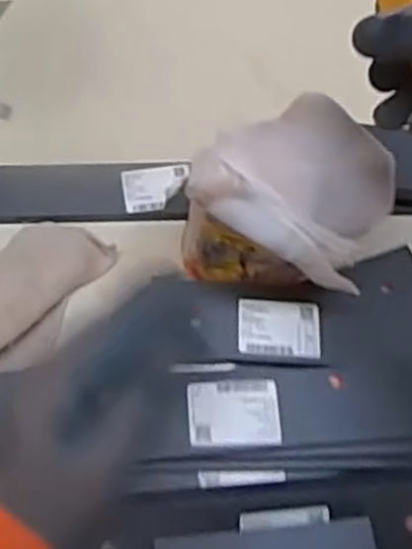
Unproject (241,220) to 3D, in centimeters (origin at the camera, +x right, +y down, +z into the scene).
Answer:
(2.1, -3.2, 45.4)

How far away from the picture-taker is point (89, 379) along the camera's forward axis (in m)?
0.34

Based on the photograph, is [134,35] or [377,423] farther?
[134,35]

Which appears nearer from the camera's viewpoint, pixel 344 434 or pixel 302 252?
pixel 302 252

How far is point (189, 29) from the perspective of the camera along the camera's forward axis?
0.81 meters

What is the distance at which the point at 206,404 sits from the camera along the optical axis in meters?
0.54

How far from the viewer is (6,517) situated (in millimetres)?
334

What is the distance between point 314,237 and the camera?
1.578 feet

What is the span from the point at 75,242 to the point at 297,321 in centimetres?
19.4

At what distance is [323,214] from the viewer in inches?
19.37

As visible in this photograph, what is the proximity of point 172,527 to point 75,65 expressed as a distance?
1.479ft

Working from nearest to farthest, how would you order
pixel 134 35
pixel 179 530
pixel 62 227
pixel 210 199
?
pixel 210 199 < pixel 179 530 < pixel 62 227 < pixel 134 35

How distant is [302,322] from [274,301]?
26mm

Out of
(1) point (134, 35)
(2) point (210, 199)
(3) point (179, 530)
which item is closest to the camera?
(2) point (210, 199)

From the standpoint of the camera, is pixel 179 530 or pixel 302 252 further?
pixel 179 530

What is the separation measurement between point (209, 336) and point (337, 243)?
13.5 cm

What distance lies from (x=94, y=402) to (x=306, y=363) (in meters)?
0.28

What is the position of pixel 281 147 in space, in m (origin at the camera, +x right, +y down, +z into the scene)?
(0.048, -0.081, 0.488)

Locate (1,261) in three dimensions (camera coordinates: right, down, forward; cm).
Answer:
(-16.9, -1.1, 62.6)

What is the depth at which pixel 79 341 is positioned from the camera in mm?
340

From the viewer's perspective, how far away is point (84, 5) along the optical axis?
2.598 ft

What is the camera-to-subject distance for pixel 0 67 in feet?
2.41

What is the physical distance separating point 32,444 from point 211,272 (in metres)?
0.30
